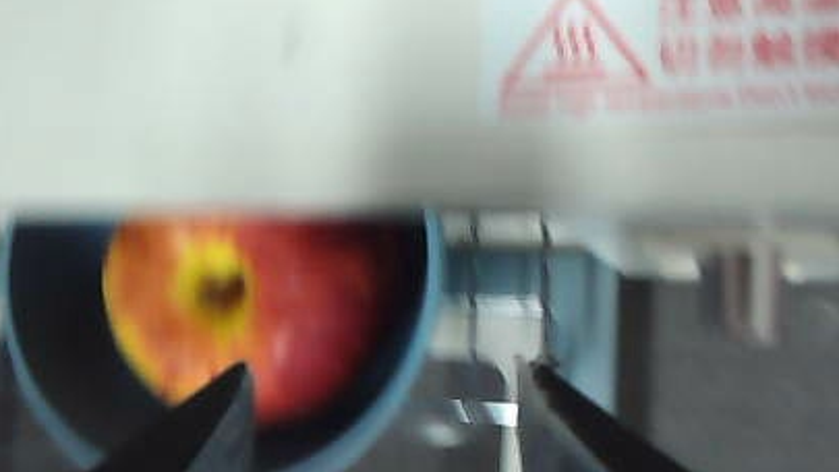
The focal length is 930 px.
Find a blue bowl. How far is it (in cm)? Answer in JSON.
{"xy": [79, 386], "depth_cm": 23.4}
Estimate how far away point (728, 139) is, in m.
0.13
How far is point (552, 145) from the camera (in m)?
0.13
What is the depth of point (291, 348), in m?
0.21
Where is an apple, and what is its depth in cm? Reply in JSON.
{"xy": [286, 297], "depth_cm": 21.0}
